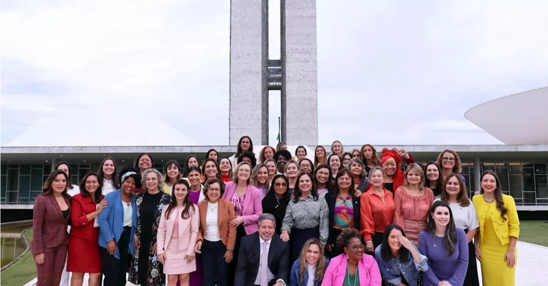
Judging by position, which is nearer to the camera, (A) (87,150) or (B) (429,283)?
(B) (429,283)

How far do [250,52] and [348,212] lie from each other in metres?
27.8

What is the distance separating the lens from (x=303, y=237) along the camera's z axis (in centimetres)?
451

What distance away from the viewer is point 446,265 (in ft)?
13.4

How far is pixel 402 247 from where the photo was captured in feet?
13.3

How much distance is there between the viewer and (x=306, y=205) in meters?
4.51

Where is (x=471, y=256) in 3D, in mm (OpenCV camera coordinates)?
(2102, 1207, 4488)

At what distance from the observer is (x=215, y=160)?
6219 mm

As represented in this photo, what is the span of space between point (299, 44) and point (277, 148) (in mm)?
24687

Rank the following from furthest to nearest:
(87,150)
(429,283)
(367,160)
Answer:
(87,150) > (367,160) > (429,283)

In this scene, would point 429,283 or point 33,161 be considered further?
point 33,161

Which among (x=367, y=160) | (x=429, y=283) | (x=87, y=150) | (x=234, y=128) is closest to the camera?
(x=429, y=283)

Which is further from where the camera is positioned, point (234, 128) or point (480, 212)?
point (234, 128)

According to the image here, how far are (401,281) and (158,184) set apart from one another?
9.12ft

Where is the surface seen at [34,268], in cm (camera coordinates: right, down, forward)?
(-433, 227, 762)

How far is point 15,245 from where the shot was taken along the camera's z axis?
37.2 feet

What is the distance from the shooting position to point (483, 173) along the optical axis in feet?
15.0

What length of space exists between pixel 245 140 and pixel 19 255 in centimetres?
624

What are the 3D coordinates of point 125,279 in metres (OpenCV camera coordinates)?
(-1.68, 1.54, 4.76)

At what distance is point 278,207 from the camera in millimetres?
4699

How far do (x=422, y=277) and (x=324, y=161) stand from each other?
2.73 m

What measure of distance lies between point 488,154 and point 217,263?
61.7ft

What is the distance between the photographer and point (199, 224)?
4.55m
